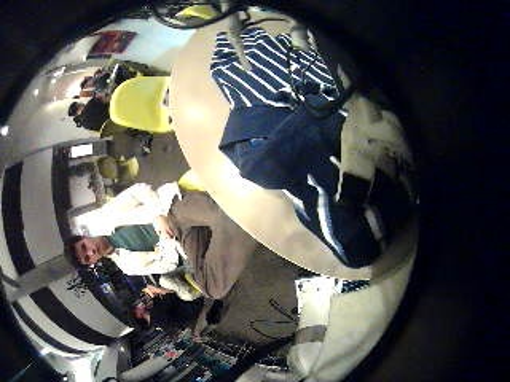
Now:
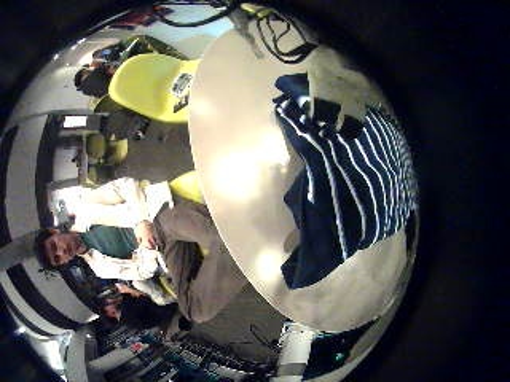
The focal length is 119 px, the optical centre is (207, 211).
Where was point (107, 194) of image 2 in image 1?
[125, 200]
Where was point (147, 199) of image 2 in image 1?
[160, 197]
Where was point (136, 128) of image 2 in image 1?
[141, 144]
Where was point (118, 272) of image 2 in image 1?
[143, 267]
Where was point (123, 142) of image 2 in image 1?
[133, 160]
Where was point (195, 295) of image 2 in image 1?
[209, 267]
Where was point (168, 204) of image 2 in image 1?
[177, 197]
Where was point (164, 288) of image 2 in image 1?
[190, 284]
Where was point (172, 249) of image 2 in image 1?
[188, 235]
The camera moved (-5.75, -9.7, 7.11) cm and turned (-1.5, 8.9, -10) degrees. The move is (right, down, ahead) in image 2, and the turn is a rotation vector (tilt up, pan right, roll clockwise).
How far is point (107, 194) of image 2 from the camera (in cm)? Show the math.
In image 1: (125, 200)
Lens distortion: too large to triangulate
Estimated depth ≈ 50.8 cm
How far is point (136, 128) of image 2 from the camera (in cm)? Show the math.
In image 1: (141, 144)
Lens distortion: too large to triangulate
Estimated depth ≈ 142.4 cm
